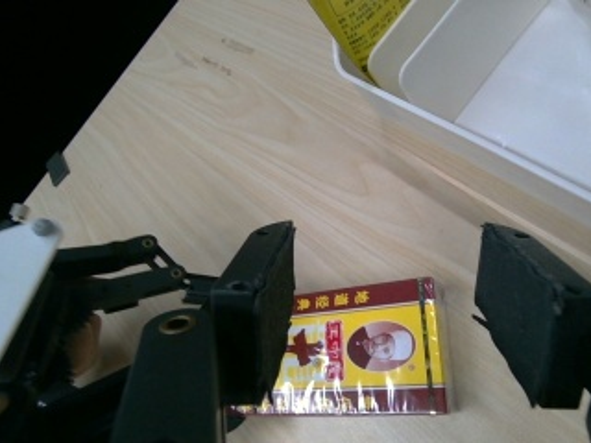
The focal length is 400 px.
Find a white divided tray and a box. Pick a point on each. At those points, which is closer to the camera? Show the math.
White divided tray: at (542, 122), depth ≈ 21.0 cm
Box: at (364, 360), depth ≈ 18.5 cm
Compare the depths: 18.5 < 21.0
Closer to the camera: box
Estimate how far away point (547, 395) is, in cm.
7.2
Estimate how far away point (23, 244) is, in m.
0.14
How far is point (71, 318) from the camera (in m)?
0.19
